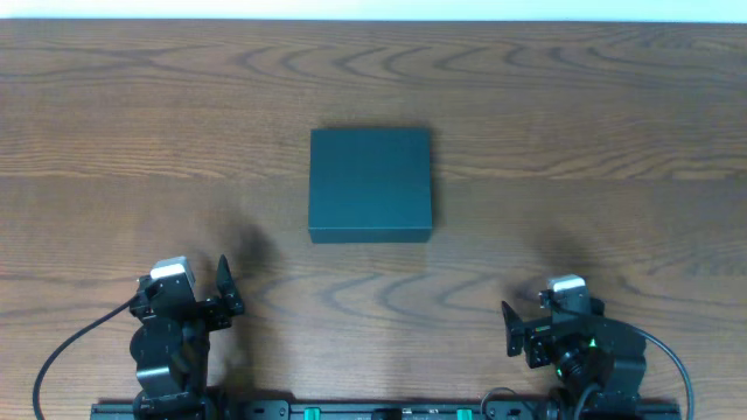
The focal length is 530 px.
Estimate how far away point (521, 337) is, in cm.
73.5
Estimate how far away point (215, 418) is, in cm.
63.2
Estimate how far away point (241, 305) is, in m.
0.739
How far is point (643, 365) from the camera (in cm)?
57.7
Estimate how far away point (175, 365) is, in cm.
58.4
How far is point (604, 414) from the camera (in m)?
0.618
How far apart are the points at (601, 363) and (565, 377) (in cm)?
8.3
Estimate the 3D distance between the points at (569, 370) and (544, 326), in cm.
6.7
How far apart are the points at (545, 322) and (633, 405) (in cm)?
14.9
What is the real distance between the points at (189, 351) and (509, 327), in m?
0.413
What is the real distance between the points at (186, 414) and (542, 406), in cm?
45.7
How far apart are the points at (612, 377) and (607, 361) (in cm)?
1.9
